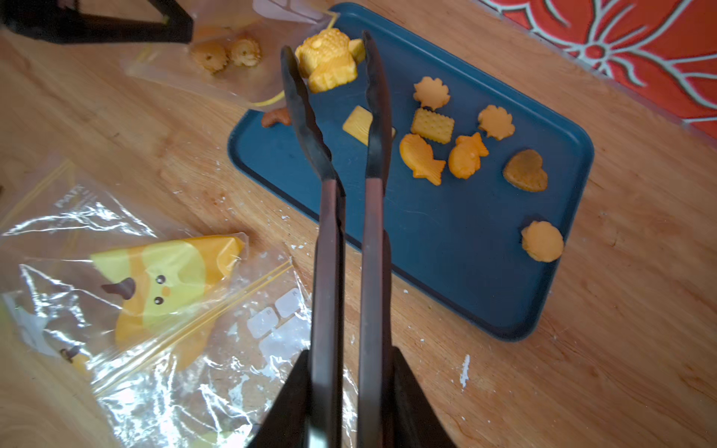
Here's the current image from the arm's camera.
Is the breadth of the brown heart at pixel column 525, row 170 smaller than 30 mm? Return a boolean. false
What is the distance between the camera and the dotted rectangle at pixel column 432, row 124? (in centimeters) about 30.3 cm
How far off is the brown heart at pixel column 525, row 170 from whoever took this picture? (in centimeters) about 29.2 cm
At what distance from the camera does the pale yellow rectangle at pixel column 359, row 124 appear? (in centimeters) about 29.9 cm
